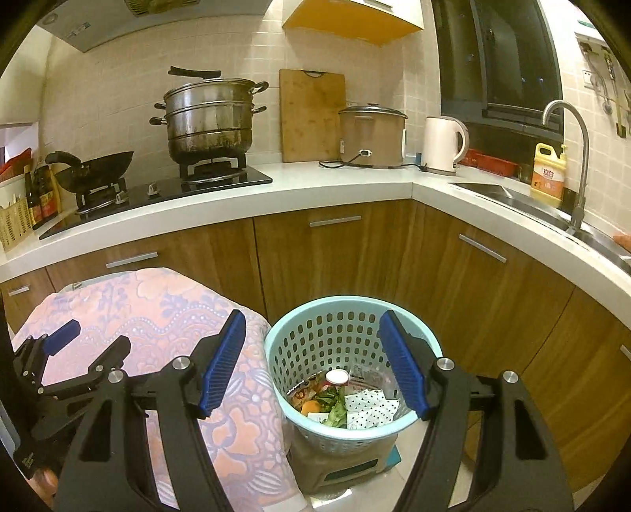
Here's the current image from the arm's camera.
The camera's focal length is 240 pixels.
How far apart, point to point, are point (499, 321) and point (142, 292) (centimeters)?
74.8 centimeters
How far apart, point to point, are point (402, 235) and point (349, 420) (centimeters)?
56.0 centimeters
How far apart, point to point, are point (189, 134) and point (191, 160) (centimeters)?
9.1 centimeters
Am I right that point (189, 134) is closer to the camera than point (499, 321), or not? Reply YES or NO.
NO
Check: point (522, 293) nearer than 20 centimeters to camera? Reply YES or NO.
NO
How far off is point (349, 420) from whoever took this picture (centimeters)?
32.4 centimeters
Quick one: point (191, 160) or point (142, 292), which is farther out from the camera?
point (191, 160)
